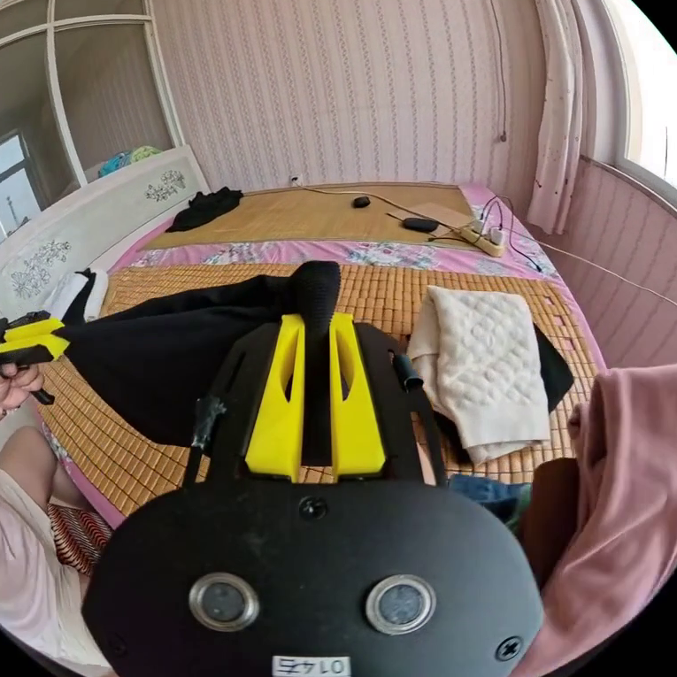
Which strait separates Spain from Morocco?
The Strait of Gibraltar separates Spain from Morocco.
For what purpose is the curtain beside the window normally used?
Blocking light and providing privacy
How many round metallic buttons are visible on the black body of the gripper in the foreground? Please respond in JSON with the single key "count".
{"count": 2}
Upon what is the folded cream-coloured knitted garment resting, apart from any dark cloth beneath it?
On a slatted mat
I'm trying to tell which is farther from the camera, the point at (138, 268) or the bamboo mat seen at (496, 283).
the point at (138, 268)
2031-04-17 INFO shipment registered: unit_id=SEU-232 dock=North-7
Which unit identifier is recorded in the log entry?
The recorded unit identifier is SEU-232.
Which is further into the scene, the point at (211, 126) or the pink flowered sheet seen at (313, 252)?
the point at (211, 126)
